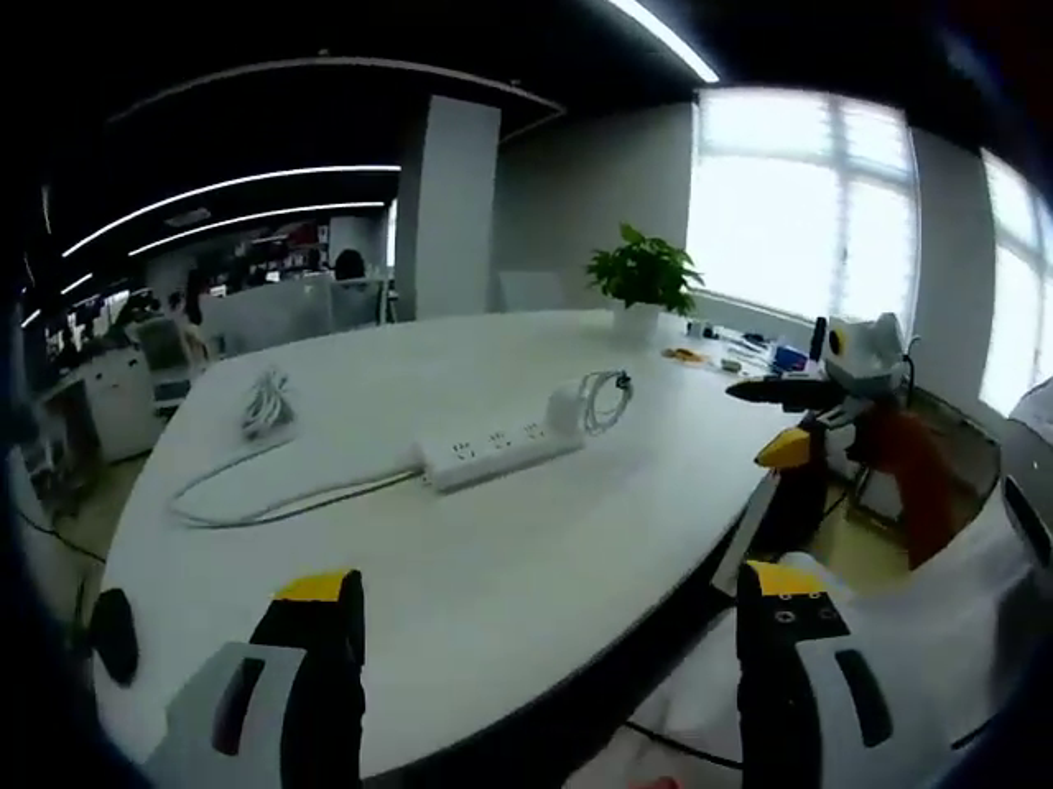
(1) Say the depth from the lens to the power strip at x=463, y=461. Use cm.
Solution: It's 35.4 cm away.
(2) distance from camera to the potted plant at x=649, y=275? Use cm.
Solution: About 95.1 cm from the camera.
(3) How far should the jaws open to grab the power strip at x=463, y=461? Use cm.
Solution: Close to 5.0 cm.
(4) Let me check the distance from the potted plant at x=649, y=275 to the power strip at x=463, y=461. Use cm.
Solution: approx 85.5 cm
